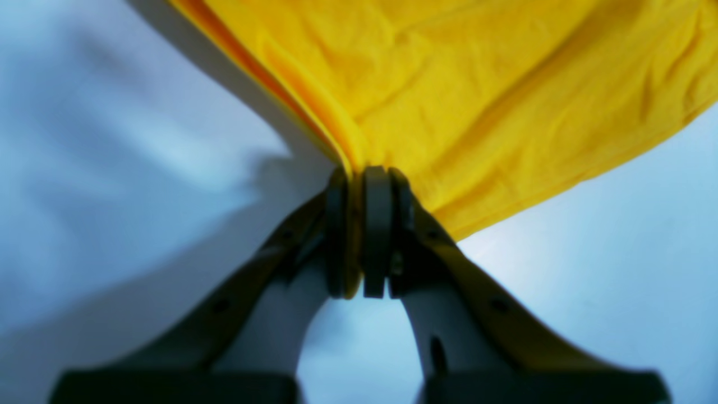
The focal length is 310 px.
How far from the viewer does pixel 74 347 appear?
12.1cm

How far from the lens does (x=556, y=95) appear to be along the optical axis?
0.408ft

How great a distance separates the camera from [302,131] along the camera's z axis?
0.118m

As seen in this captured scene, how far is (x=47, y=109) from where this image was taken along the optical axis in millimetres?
112

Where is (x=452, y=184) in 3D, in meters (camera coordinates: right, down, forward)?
(0.035, -0.008, 0.123)

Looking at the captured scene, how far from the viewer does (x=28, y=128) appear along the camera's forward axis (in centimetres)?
11.1

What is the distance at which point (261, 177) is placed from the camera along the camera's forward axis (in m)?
0.122

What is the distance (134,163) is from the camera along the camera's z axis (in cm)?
11.6

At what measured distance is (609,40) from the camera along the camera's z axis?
4.79 inches

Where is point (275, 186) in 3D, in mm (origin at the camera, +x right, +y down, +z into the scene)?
(-36, -8, 123)

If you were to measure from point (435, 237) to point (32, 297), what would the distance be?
0.514ft

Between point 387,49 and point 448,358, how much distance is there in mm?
105

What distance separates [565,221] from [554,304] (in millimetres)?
41

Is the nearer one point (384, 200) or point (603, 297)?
point (384, 200)

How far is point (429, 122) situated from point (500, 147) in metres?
0.031

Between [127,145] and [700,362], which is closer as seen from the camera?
[127,145]
